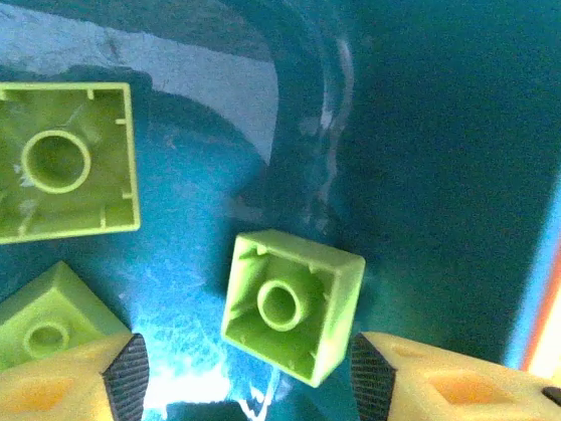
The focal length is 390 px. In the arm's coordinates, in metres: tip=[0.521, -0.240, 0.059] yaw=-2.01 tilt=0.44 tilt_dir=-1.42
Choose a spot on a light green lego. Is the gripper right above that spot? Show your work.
Light green lego: at (292, 304)
Going straight down, the gripper lands at: (222, 312)
Error right in the picture ≈ 0.019 m
Error up in the picture ≈ 0.002 m
Picture right, in the arm's axes = (cos(yaw), sin(yaw)) = (cos(-2.01), sin(-2.01)) = (-0.425, -0.905)
Picture up, in the arm's axes = (-sin(yaw), cos(yaw)) = (0.905, -0.425)
Move = error right · picture right + error up · picture up = 0.019 · (-0.425, -0.905) + 0.002 · (0.905, -0.425) = (-0.006, -0.018) m
New position = tip + move = (0.521, -0.240) + (-0.006, -0.018) = (0.515, -0.258) m
Length of the move = √((-0.006)² + (-0.018)²) = 0.019 m
Lined up (within 0.02 m)? 0.019 < 0.02, so yes
